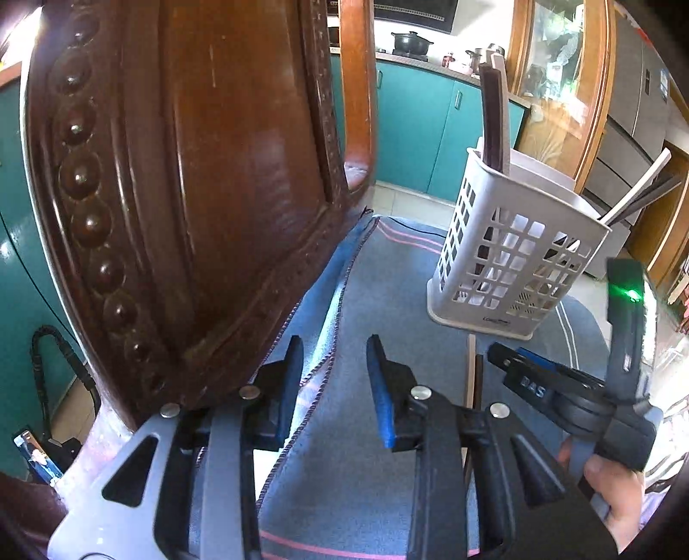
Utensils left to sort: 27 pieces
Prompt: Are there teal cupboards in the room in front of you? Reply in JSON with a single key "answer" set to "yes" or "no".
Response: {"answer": "yes"}

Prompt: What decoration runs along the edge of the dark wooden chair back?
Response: A row of rounded, bead-like bumps runs along its edge.

Prompt: From this vantage point, how far off is the point at (407, 135), in m?
Response: 1.233

Prompt: what is distance of the white slotted utensil basket near (512, 258) to the camera
In m, please.
Response: 0.178

Prompt: distance between the white slotted utensil basket near (512, 258) and the blue cloth near (387, 309), in m?
Response: 0.122

Prompt: Along the viewing direction, how far away is the point at (441, 151), in m?
Response: 1.234

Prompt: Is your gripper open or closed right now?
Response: Your gripper is open, with a gap between its two jaws.

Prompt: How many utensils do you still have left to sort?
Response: 27 pieces

